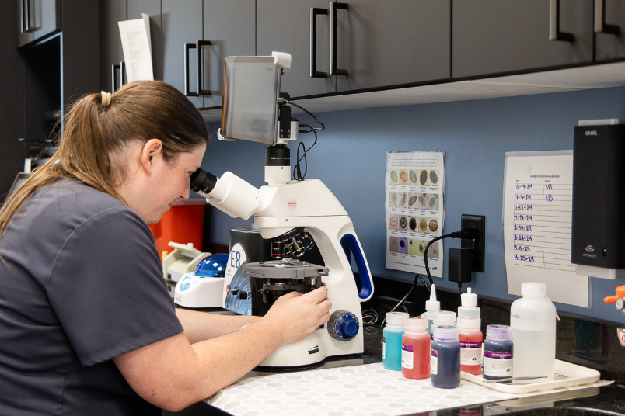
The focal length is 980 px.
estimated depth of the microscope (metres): 1.97
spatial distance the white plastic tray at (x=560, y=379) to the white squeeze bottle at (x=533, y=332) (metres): 0.10
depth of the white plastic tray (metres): 1.78
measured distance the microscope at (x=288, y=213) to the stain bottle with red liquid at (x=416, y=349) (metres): 0.38
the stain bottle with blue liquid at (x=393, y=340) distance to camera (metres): 1.86
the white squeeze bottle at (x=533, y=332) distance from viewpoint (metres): 1.76
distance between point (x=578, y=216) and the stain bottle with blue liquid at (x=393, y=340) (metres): 0.42
